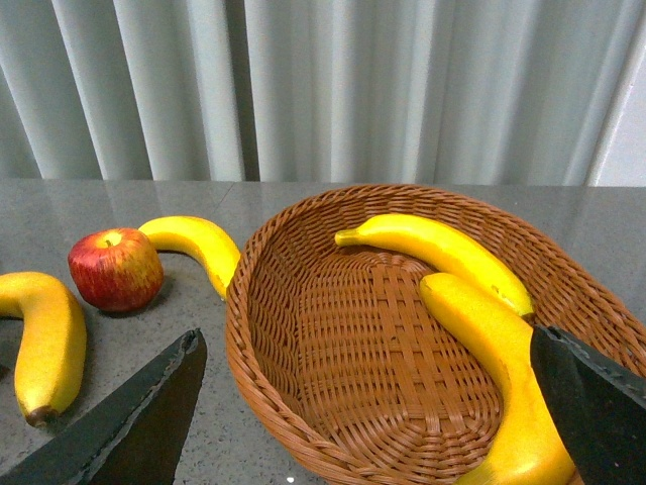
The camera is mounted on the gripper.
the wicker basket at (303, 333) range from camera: 32 centimetres
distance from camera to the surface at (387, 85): 60 centimetres
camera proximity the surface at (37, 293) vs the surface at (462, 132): the surface at (37, 293)
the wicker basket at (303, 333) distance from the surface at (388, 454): 11 centimetres
